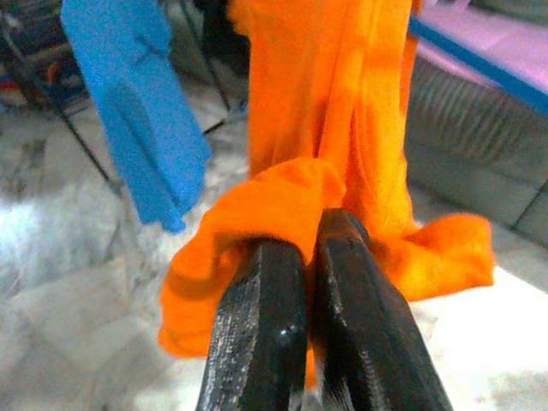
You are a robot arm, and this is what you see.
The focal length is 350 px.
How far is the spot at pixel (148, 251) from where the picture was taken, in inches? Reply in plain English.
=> Depth: 41.3 in.
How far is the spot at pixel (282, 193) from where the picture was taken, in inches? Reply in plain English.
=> Maybe 3.1 in.
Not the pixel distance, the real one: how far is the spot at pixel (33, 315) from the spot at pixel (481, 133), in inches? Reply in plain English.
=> Somewhere around 48.4 in.
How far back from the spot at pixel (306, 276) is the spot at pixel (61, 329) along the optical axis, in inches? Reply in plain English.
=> The spot at pixel (61, 329) is 33.0 in farther back.
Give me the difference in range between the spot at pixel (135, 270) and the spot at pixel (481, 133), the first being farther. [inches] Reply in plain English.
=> Estimated 9.0 in.
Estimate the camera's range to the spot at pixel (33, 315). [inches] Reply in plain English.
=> Maybe 37.0 in.
